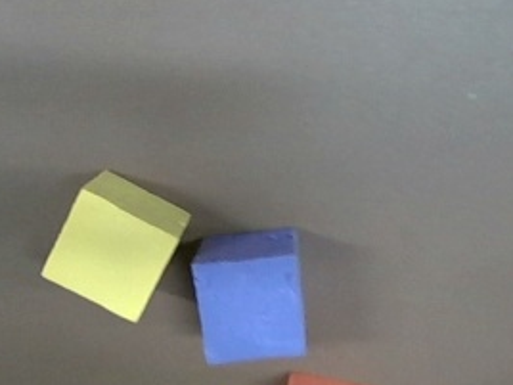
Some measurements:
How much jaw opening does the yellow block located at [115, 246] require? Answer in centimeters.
6.1 cm

